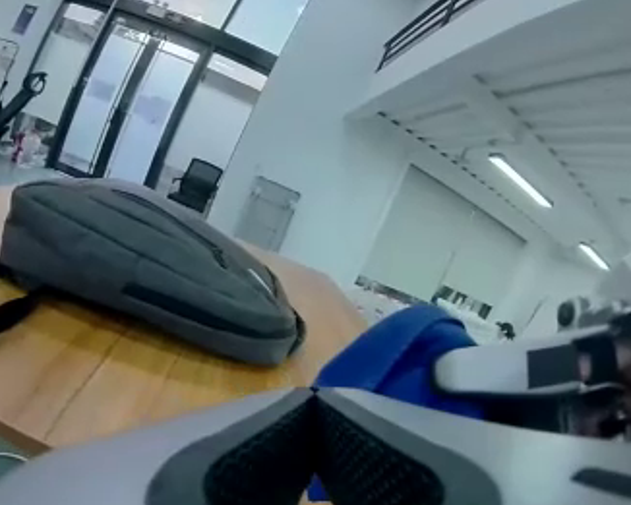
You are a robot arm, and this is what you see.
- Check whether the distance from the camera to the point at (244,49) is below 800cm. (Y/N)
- Y.
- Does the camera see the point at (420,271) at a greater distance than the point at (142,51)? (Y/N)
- Y.
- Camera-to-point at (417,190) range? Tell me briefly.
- The depth of the point at (417,190) is 459cm.
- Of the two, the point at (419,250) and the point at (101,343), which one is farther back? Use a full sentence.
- Of the point at (419,250) and the point at (101,343), the one sitting further away is the point at (419,250).
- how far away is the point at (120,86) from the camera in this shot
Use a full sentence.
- The point at (120,86) has a depth from the camera of 343cm.
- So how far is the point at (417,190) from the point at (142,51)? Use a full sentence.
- The distance from the point at (417,190) to the point at (142,51) is 479cm.
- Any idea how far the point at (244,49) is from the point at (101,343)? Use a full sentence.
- distance from the point at (244,49) to the point at (101,343) is roughly 465cm
